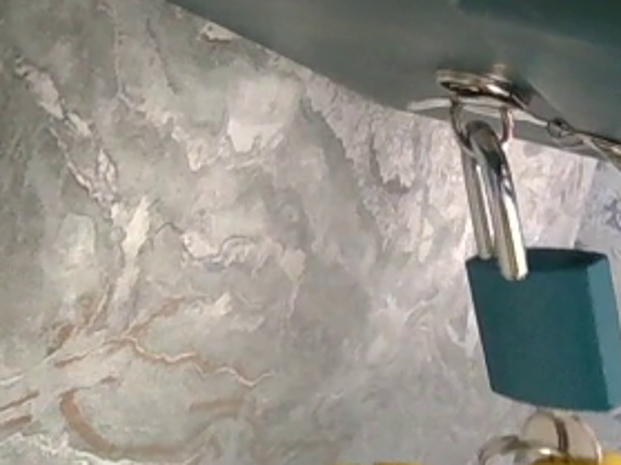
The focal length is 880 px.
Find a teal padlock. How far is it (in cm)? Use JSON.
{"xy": [548, 314], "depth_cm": 13.8}
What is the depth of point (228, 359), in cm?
17.6
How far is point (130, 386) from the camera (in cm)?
14.7
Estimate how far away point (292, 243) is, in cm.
18.9
